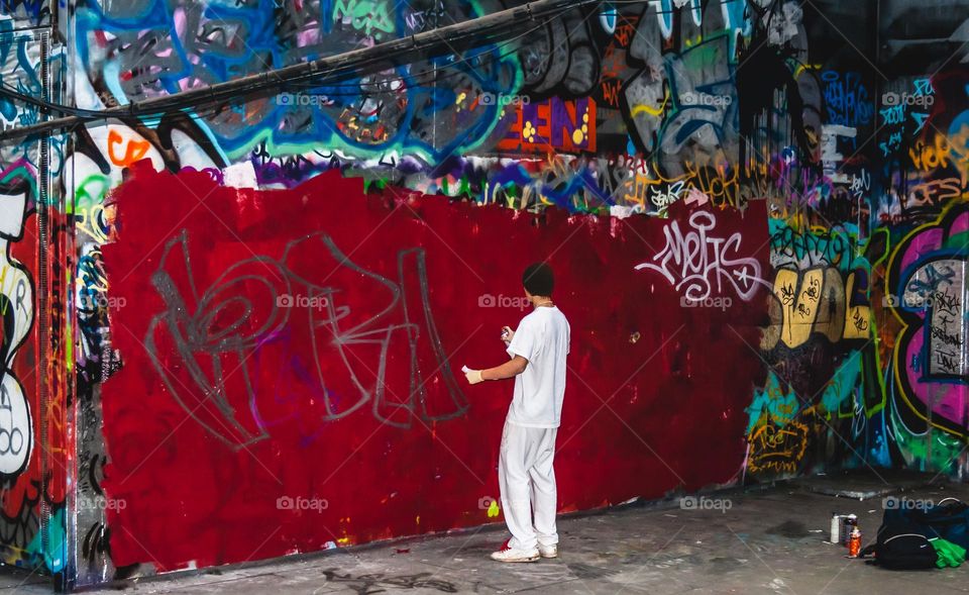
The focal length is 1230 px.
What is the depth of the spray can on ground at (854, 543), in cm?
858.6
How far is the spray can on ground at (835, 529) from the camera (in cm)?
903.9
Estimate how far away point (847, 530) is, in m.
8.883
